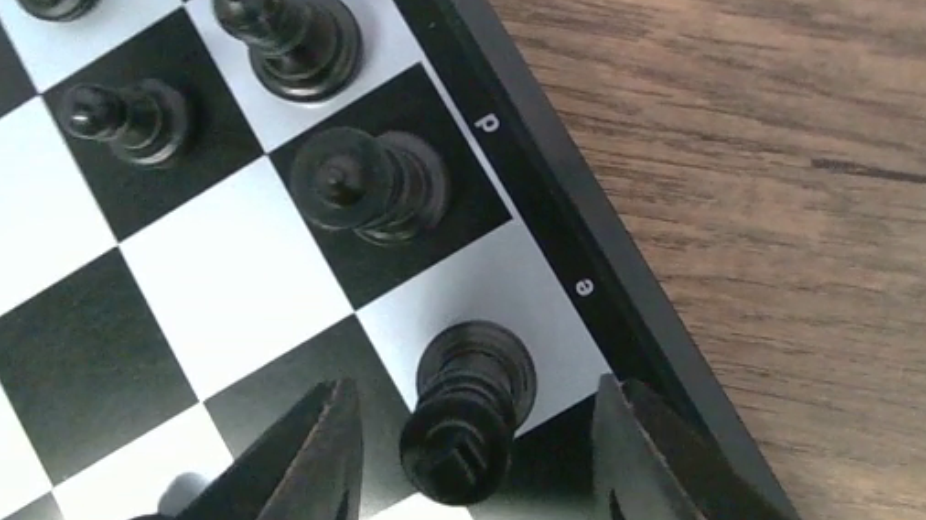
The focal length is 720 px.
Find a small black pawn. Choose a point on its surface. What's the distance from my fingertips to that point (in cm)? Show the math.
Where the fingertips would meet: at (476, 424), depth ≈ 9.5 cm
Small black pawn: at (141, 119), depth ≈ 11.6 cm
Forward = object depth − fingertip depth = 11.6 − 9.5 = 2.1 cm
Right of the fingertips ≈ -5.4 cm
Down from the fingertips ≈ -4.2 cm
Distance = √(forward² + right² + down²) = √(2.1² + (-5.4)² + (-4.2)²) = 7.2 cm
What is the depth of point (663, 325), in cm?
11.9
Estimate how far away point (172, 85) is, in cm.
12.8
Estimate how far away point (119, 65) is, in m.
0.129
